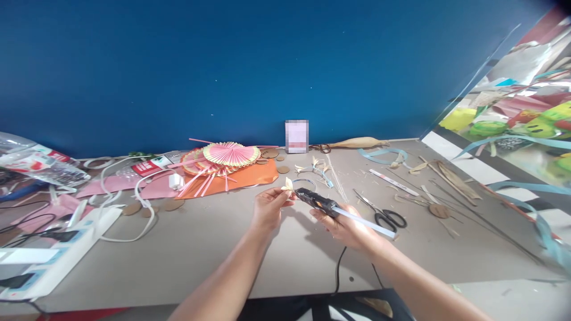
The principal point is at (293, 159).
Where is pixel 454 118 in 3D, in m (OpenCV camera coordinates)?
(0.524, -0.175, 0.469)

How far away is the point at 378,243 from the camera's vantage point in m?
0.214

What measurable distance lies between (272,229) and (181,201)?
0.296 m

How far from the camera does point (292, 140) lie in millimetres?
515

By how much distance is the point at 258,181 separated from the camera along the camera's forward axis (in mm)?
431

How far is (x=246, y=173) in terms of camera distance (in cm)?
46.1

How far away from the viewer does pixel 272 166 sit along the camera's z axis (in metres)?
0.487

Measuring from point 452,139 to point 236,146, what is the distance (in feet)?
2.444

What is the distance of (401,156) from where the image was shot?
1.640 feet

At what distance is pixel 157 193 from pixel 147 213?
0.071m

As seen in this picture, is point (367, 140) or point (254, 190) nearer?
point (254, 190)

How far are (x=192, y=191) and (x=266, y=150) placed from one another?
291 mm

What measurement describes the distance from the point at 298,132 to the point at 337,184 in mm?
262

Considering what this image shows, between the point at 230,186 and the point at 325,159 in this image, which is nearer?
the point at 230,186

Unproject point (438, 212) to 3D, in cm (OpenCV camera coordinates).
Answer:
(34.3, 17.0, 34.0)

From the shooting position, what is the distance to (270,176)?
0.446 meters

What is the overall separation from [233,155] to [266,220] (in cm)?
29.1

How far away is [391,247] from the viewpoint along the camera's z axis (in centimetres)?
22.1

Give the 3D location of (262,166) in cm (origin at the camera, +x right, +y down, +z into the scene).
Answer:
(-10.2, 3.7, 48.5)

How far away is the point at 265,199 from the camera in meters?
0.294

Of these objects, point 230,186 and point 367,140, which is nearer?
point 230,186
